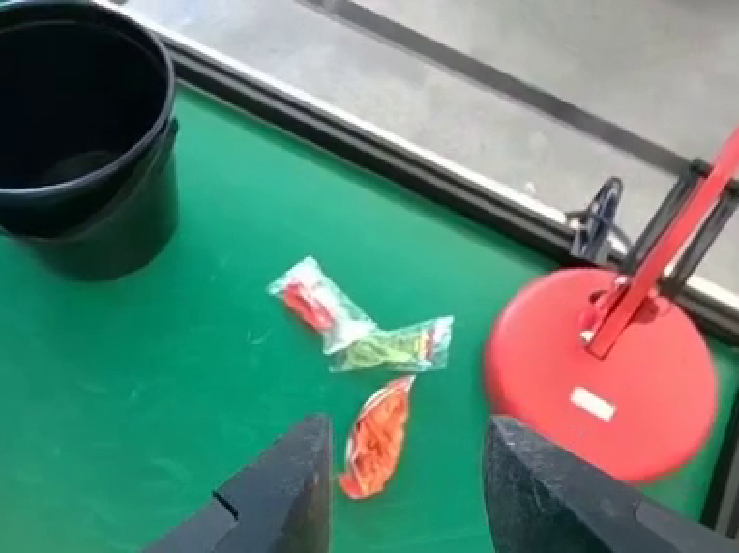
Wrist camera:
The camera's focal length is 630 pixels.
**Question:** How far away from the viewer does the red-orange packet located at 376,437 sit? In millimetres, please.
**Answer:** 371 mm

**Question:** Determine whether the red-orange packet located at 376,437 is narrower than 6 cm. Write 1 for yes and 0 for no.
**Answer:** 1

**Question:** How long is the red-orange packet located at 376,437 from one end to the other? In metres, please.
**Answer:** 0.07 m

